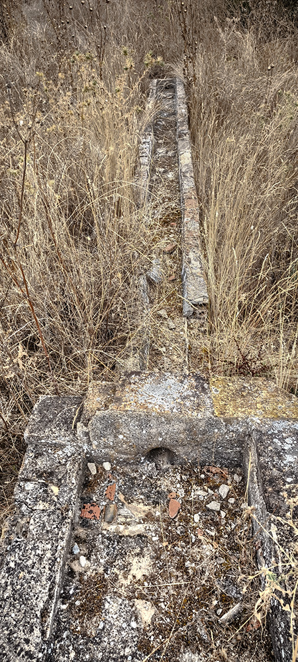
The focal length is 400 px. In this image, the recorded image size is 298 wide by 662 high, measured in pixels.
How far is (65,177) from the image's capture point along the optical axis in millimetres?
3545

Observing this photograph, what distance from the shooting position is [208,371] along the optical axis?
2381mm

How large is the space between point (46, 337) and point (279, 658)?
1.91 m

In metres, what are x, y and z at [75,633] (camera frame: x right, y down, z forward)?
(-0.27, 1.11, 1.46)

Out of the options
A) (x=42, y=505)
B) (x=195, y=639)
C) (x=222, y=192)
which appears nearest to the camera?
(x=195, y=639)

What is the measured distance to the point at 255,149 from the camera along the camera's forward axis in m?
3.74

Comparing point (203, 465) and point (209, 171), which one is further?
point (209, 171)

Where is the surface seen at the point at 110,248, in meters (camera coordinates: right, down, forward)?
(-0.28, -0.59, 2.87)

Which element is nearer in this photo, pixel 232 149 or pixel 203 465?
pixel 203 465

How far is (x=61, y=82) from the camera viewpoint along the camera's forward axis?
4.66 m

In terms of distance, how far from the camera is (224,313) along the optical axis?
106 inches

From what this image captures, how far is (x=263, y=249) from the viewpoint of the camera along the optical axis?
3.08 meters

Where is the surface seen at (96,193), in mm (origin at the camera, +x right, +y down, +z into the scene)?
(-370, -965, 2807)

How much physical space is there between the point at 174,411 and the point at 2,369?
106 centimetres

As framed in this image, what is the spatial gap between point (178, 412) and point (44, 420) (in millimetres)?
636

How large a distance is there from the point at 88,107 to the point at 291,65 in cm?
316

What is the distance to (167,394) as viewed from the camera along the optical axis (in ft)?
6.18

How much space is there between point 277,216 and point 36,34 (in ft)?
17.6

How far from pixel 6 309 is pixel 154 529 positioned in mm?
1653

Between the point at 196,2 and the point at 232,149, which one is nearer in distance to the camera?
the point at 232,149

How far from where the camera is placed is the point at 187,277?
10.0 feet

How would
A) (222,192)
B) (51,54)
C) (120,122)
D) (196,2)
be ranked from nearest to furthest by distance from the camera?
(222,192)
(120,122)
(51,54)
(196,2)

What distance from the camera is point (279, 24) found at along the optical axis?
20.9ft
